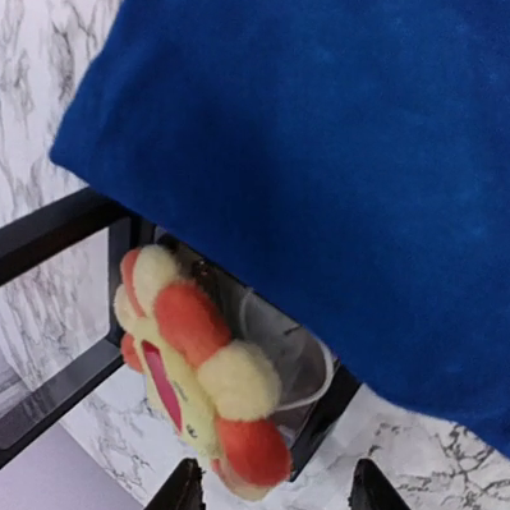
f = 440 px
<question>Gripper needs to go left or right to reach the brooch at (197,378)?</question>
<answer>The brooch at (197,378)? left.</answer>
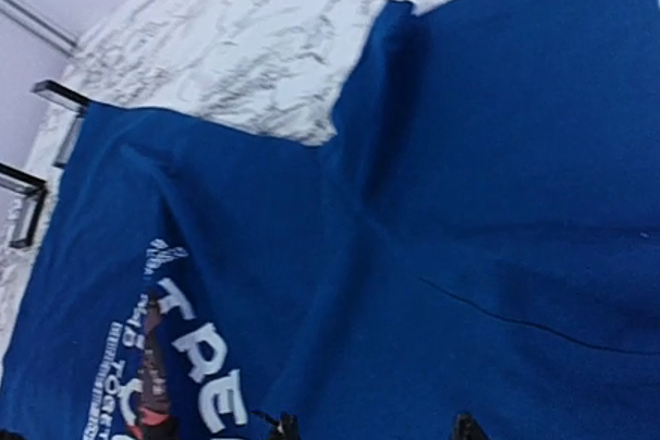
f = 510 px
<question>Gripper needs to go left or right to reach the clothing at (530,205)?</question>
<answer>The clothing at (530,205)? right.</answer>
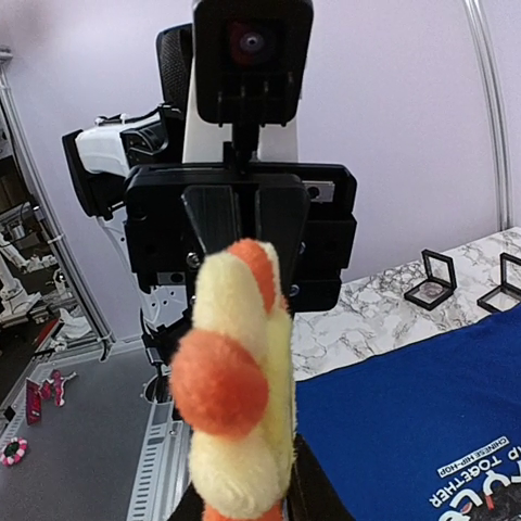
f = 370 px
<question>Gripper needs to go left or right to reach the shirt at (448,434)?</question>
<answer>The shirt at (448,434)? right.</answer>
